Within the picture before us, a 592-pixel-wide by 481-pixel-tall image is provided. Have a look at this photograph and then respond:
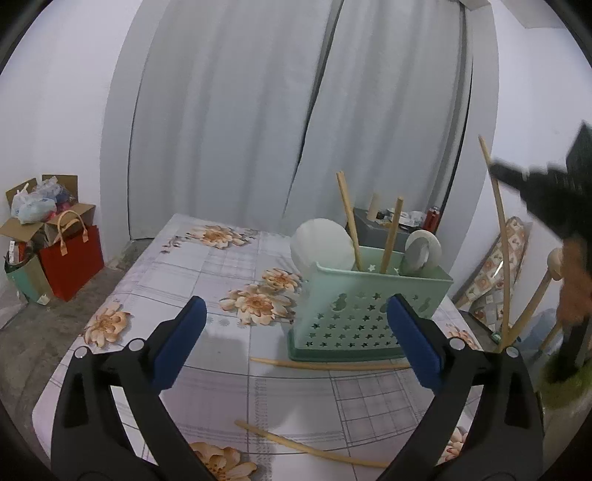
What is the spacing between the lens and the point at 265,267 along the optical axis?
1.467ft

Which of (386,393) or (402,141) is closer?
(386,393)

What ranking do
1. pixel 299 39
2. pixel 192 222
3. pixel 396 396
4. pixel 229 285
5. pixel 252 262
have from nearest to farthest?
pixel 396 396
pixel 229 285
pixel 252 262
pixel 192 222
pixel 299 39

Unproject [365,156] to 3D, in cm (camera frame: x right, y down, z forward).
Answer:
(38.9, -45.1, 121.3)

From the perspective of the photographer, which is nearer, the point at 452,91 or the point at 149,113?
the point at 149,113

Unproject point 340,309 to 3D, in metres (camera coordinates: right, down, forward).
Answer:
(0.045, 0.078, 0.228)

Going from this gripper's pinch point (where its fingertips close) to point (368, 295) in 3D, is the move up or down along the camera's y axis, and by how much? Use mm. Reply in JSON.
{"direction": "down", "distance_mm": 28}

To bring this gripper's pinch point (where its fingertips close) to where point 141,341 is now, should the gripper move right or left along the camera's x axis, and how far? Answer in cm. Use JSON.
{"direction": "left", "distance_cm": 5.6}

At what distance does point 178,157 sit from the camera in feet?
3.502

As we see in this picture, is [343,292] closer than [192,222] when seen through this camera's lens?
Yes

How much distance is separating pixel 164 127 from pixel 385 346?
1325 millimetres

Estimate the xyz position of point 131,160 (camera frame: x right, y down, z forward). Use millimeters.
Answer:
(-959, -430, 999)

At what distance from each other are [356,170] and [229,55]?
0.974 metres

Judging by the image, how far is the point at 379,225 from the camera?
119.9 centimetres

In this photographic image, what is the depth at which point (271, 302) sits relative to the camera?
354 mm

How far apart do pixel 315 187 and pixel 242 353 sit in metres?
1.066

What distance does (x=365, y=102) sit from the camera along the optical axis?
1094mm

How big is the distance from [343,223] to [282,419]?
4.115 ft

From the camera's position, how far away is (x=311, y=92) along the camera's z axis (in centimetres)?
99.5

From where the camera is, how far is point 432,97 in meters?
1.102

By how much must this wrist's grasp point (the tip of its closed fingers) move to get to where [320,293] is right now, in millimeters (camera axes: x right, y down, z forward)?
(23, 22, 86)

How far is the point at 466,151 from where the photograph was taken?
3.728 feet

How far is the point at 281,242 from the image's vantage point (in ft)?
1.854

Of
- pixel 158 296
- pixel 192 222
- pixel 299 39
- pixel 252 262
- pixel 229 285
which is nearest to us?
pixel 158 296

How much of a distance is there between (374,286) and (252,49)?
49.50 inches

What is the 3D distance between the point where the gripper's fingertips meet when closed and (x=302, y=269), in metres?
0.098

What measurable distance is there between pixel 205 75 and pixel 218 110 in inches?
8.76
